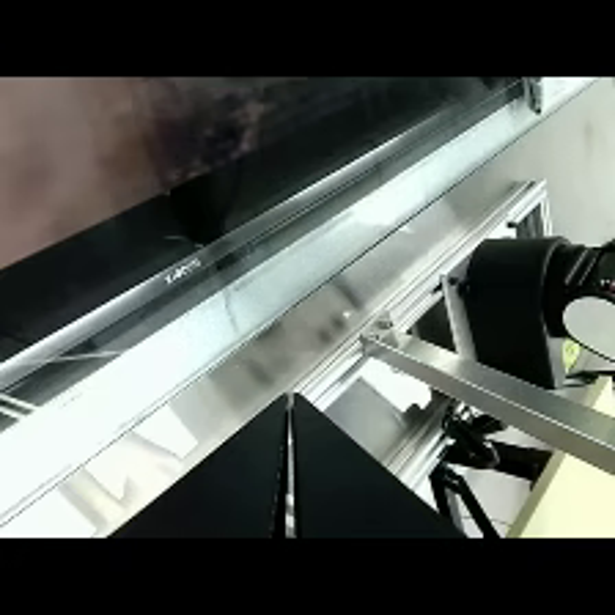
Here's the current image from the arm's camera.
Depth-wise, the surface at <591, 122> or the surface at <149, 385>: which comes first? the surface at <149, 385>
For this image, determine the depth of the surface at <295, 251>. In cm, please. Don't use digits. forty-six centimetres
what's the real distance the surface at <361, 383> to the surface at <361, 166>
In cm, please. Don't use digits. seventeen centimetres
Depth difference? the surface at <361, 166> vs. the surface at <160, 289>. In cm, please. Don't use digits. thirteen centimetres
What's the distance from my viewpoint to the surface at <572, 163>? In cm, please. Don't use digits. eighty-two centimetres
How far from the camera would you say the surface at <361, 383> is? In cm, please. Don't use digits. fifty-two centimetres
